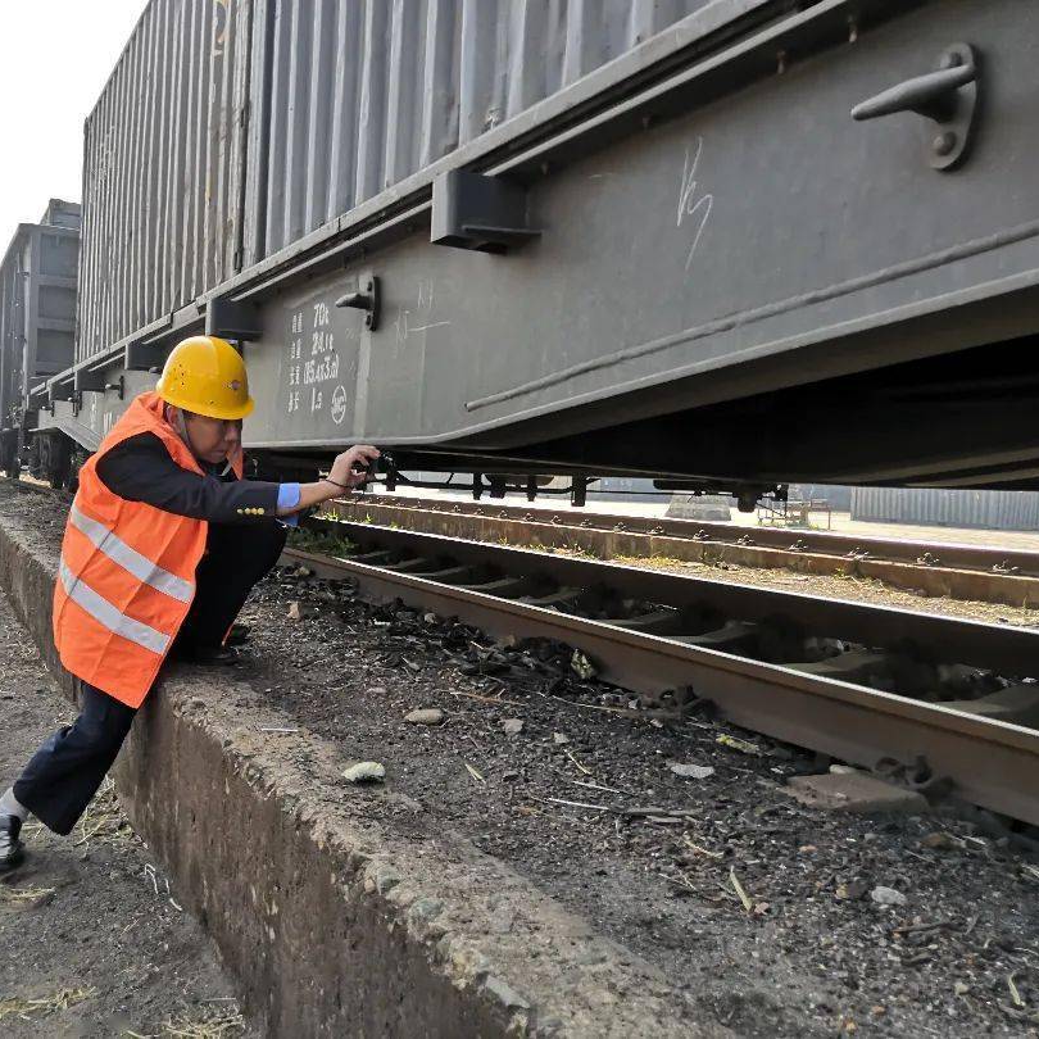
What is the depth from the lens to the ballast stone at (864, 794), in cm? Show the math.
Opposite edges: (783, 789), (927, 804)
Actual span across the line of sight ≈ 35.4 cm
Apparent span = √((927 - 783)² + (804 - 789)²) = 145 px
Focal length ≈ 900 px
Distance from the camera = focal length · actual span / apparent span = 900 · 35.4 / 145 = 219.7 cm
